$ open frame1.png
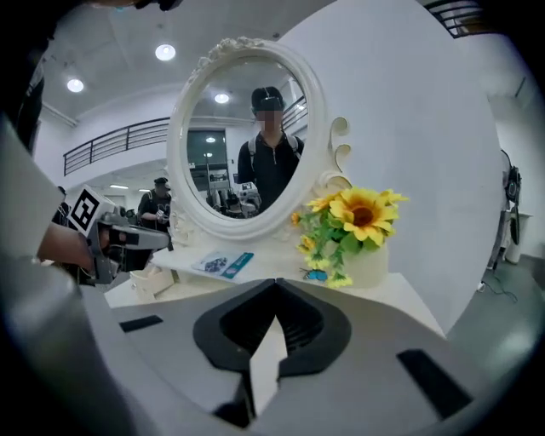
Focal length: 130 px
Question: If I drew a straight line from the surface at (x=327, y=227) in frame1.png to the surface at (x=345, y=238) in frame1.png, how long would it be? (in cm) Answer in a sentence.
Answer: A string stretched from the surface at (x=327, y=227) in frame1.png to the surface at (x=345, y=238) in frame1.png would measure 3.9 centimetres.

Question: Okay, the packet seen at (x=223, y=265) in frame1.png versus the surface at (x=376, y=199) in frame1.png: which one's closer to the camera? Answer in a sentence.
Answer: Comparing the packet seen at (x=223, y=265) in frame1.png and the surface at (x=376, y=199) in frame1.png, the smaller distance from the camera belongs to the surface at (x=376, y=199) in frame1.png.

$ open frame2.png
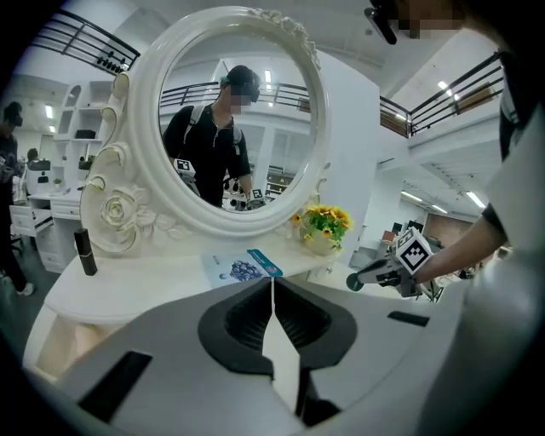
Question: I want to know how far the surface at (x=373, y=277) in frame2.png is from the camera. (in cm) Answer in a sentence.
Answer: Measured from the camera, the surface at (x=373, y=277) in frame2.png is 25.6 centimetres away.

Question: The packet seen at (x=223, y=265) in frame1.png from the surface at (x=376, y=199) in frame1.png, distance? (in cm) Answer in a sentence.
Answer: From the packet seen at (x=223, y=265) in frame1.png to the surface at (x=376, y=199) in frame1.png it is 34.7 centimetres.

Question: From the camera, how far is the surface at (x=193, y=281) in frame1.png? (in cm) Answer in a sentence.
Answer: From the lens, the surface at (x=193, y=281) in frame1.png is about 37.4 centimetres away.

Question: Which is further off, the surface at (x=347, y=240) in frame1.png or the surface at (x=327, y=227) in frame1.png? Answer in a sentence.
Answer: Depth comparison of the surface at (x=347, y=240) in frame1.png and the surface at (x=327, y=227) in frame1.png: the farther is the surface at (x=327, y=227) in frame1.png.

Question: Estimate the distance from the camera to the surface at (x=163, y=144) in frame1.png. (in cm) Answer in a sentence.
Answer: The estimated depth of the surface at (x=163, y=144) in frame1.png from the camera is 257.3 centimetres.

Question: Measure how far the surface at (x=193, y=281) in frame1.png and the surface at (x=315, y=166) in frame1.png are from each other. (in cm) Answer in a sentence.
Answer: The distance from the surface at (x=193, y=281) in frame1.png to the surface at (x=315, y=166) in frame1.png is 50.9 centimetres.

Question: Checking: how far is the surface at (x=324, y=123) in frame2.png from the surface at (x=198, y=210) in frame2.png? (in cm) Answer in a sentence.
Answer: From the surface at (x=324, y=123) in frame2.png to the surface at (x=198, y=210) in frame2.png it is 47.7 centimetres.

